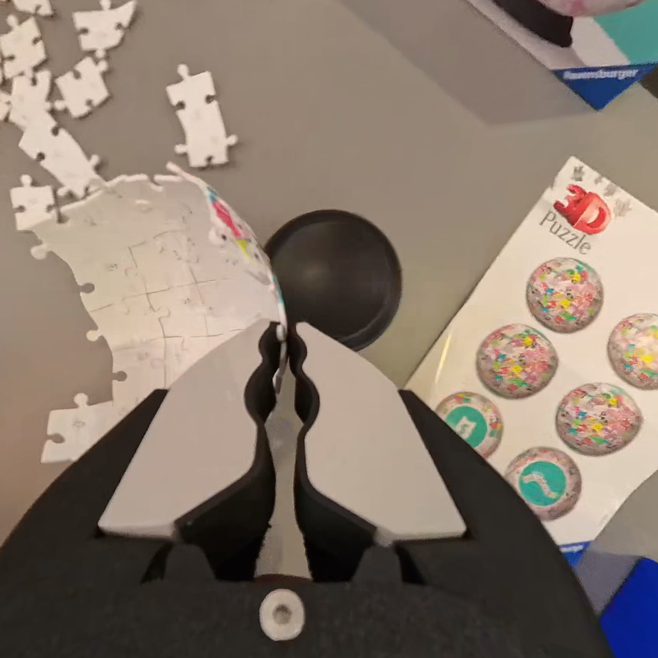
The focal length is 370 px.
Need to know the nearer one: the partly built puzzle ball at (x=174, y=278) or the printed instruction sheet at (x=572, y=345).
the partly built puzzle ball
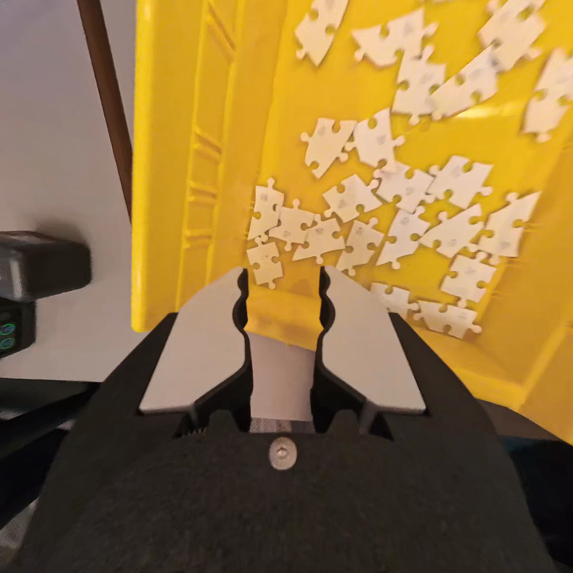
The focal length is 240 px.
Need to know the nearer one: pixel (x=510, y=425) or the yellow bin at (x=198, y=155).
the yellow bin at (x=198, y=155)
